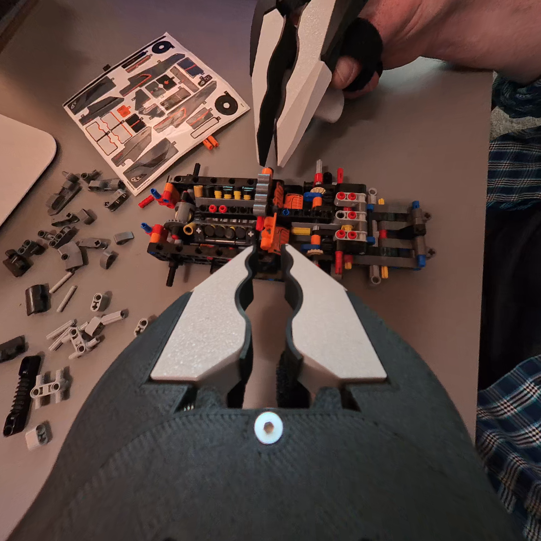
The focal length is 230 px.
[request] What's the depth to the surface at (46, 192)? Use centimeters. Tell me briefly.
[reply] In this image, the depth of the surface at (46, 192) is roughly 23.2 centimeters.
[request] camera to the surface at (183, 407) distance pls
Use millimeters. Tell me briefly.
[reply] From the viewpoint of this photo, the surface at (183, 407) is 59 millimeters away.
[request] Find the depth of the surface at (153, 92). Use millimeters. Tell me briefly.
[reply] The z-distance from the camera to the surface at (153, 92) is 248 millimeters.
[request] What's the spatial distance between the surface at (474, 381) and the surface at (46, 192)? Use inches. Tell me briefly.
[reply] A string stretched from the surface at (474, 381) to the surface at (46, 192) would measure 16.3 inches.
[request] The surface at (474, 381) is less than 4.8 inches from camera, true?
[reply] No
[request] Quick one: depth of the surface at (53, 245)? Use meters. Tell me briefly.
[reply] The range from the camera to the surface at (53, 245) is 0.209 meters.
